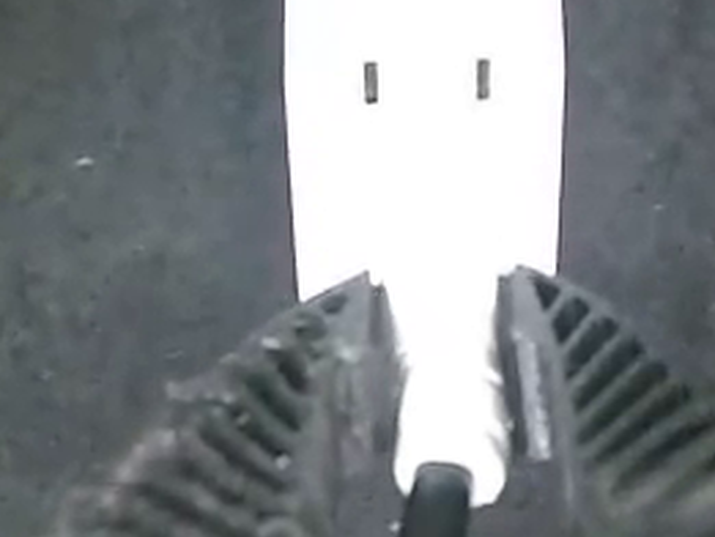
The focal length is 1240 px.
For this image, determine the depth of point x=606, y=242. No need to be exact.
156 mm.
Can you tell if point x=623, y=31 is closer to the camera than point x=121, y=363? Reply YES or NO.
YES.
i need the depth for point x=524, y=132
No need to be exact.
142 mm.
Is point x=691, y=513 nearer the camera than point x=601, y=86, or is it the reverse?
Point x=691, y=513.
the depth at point x=508, y=67? No need to be exact.
137 mm.
